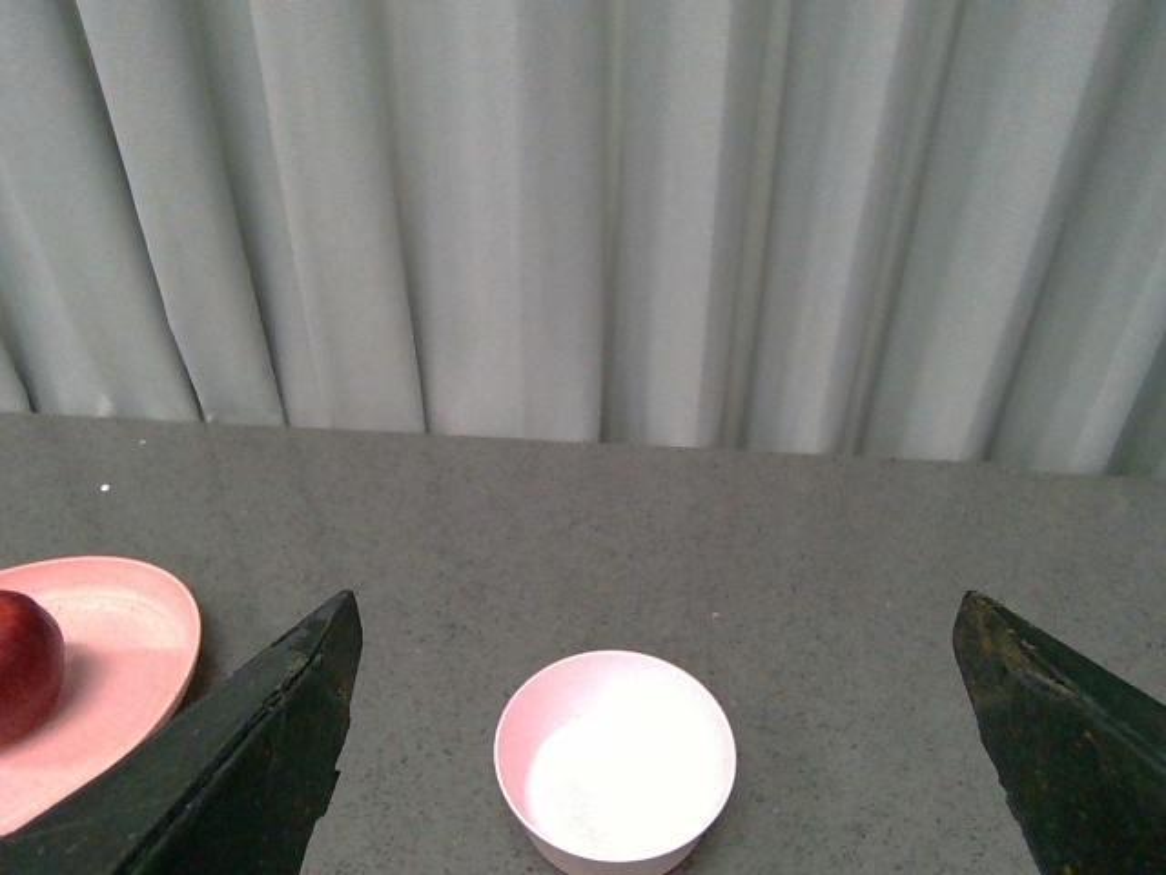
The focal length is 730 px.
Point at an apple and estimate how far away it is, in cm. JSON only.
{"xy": [30, 633], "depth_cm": 40.9}
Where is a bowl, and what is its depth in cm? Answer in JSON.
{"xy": [613, 742], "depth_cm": 42.1}
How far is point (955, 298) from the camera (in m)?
0.65
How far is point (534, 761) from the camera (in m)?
0.40
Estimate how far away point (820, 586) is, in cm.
54.1
